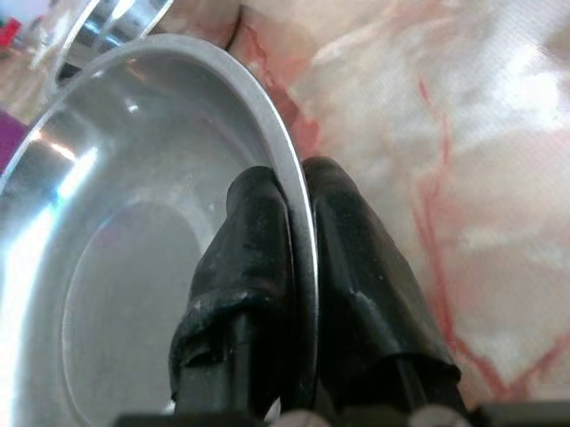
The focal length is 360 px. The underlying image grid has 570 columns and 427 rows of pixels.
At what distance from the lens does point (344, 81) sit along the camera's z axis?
158 millimetres

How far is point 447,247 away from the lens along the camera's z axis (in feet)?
0.351

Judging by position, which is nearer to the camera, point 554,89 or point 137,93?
point 554,89

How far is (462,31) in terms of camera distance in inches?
5.11

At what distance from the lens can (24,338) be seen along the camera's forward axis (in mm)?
155

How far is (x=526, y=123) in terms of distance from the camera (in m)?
0.107

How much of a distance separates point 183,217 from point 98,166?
0.204 ft

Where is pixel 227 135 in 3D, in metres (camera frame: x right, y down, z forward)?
(-0.020, -0.026, 0.126)

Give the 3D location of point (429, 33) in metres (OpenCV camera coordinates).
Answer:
(0.057, -0.069, 0.138)

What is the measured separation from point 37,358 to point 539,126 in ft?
0.677

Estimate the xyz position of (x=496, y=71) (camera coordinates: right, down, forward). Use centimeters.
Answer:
(7.0, -4.5, 11.7)

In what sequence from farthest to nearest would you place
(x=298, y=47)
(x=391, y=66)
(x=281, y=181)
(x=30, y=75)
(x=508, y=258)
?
(x=30, y=75) → (x=298, y=47) → (x=391, y=66) → (x=508, y=258) → (x=281, y=181)

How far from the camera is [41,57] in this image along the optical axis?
0.414 meters

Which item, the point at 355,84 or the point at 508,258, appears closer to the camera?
the point at 508,258

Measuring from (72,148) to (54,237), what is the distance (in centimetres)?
4.4

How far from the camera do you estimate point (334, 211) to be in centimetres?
6.5

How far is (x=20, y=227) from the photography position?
171 mm

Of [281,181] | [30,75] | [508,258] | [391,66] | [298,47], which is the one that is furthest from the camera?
[30,75]

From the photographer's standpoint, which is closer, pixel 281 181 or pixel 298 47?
pixel 281 181

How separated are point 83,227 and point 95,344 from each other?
5.7 cm

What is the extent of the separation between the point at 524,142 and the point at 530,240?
31 millimetres

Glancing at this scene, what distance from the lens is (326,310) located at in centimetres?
6.0

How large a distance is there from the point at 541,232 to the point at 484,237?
1.3 centimetres
